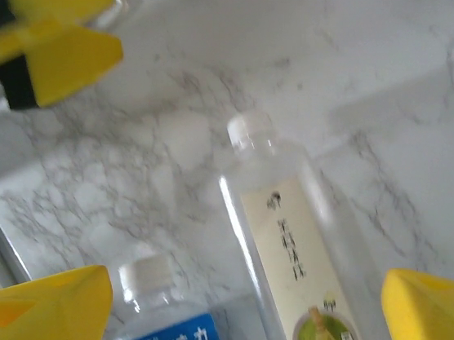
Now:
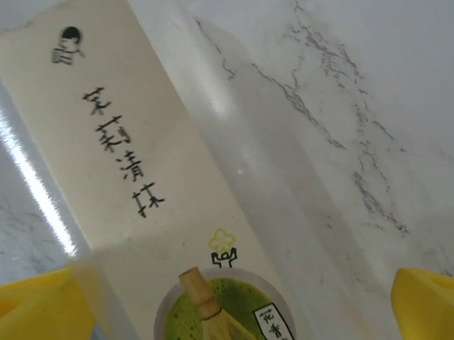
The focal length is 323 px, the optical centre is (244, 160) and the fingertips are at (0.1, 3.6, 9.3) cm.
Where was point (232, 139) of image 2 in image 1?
[332, 240]
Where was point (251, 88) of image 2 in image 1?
[348, 212]
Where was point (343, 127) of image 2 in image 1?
[405, 242]
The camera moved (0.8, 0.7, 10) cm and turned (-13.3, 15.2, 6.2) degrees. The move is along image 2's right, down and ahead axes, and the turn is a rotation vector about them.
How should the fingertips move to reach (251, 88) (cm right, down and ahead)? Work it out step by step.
Same point in image 1: (348, 212)
Lens distortion: small
With the camera's turn undone = (348, 212) rotated by (13.3, -15.2, -6.2) degrees = (259, 129)
Shift in y = 129 - 88 = 41 px
Pixels from centre = 129 - 160 = -31 px
Depth = (focal length × move down - pixels from centre × move ahead) / shift = (323 × 0.7 - (-31) × 10) / 41 = (226.1 - (-310)) / 41 = 536.1 / 41 = 13.1 cm
Right of the camera = (x - centre x) × depth / focal length = (251 - 244) × 13.1 / 323 = 0.3 cm
Down from the camera = (y - centre y) × depth / focal length = (88 - 160) × 13.1 / 323 = -2.9 cm
From the fingertips = (right, down, depth) - fingertips = (0.3, -2.9, 13.1) - (0.1, 3.6, 9.3) = (0.2, -6.5, 3.8) cm
Would the fingertips close on that exact spot? no
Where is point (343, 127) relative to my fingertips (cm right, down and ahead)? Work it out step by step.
Same point in image 1: (405, 242)
Lens distortion: small
With the camera's turn undone = (405, 242) rotated by (13.3, -15.2, -6.2) degrees = (309, 150)
Shift in x = 309 - 343 = -34 px
Pixels from centre = 309 - 244 = 65 px
Depth = (focal length × move right - pixels from centre × move ahead) / shift = (323 × 0.8 - 65 × 10) / (-34) = (258.4 - 650) / (-34) = -391.6 / (-34) = 11.5 cm
Right of the camera = (x - centre x) × depth / focal length = (343 - 244) × 11.5 / 323 = 3.5 cm
Down from the camera = (y - centre y) × depth / focal length = (127 - 160) × 11.5 / 323 = -1.2 cm
From the fingertips = (right, down, depth) - fingertips = (3.5, -1.2, 11.5) - (0.1, 3.6, 9.3) = (3.4, -4.8, 2.2) cm
Would the fingertips close on that exact spot? no
